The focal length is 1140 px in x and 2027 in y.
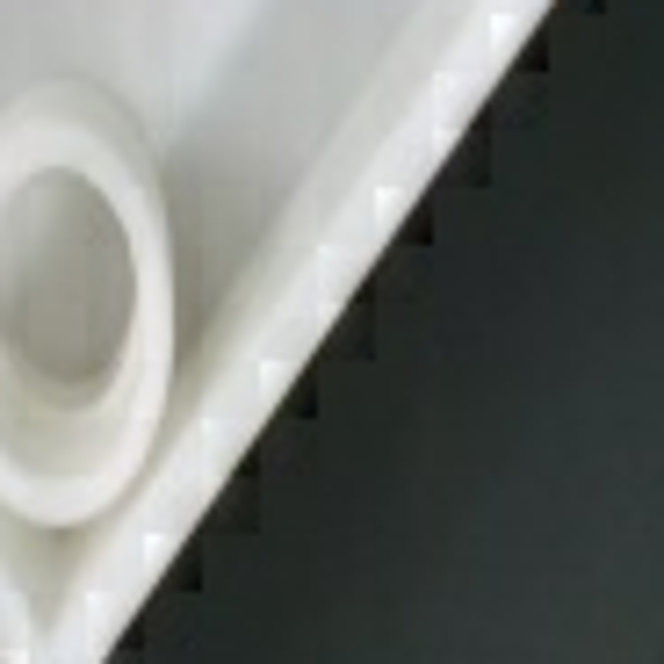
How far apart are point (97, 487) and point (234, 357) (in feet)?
0.071

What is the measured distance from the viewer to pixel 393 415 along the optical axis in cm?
18.9

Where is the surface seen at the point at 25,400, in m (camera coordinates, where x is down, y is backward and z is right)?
(0.006, -0.169, -0.047)

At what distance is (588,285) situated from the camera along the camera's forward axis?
19.1 centimetres

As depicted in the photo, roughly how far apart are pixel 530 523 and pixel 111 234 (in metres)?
0.075

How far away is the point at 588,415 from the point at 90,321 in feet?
0.271

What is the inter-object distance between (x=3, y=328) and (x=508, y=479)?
0.277 ft

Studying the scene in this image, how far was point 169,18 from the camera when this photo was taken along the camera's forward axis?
0.175 m

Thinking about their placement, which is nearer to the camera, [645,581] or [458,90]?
[458,90]

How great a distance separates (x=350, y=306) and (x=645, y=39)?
0.052m

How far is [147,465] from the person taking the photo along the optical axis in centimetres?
16.0

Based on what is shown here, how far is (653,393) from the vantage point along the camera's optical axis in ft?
0.642

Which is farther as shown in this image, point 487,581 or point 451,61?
point 487,581

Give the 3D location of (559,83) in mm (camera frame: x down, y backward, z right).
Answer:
(-22, -186, 35)

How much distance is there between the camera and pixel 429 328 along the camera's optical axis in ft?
0.618

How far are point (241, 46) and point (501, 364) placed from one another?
52 millimetres

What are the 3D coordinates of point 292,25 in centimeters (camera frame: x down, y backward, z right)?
(-2.7, -17.8, -0.6)

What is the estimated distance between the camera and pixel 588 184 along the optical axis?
0.621ft

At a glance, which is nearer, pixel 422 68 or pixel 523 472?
pixel 422 68

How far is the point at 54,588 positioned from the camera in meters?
0.158

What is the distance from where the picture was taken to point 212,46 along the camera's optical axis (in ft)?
0.581
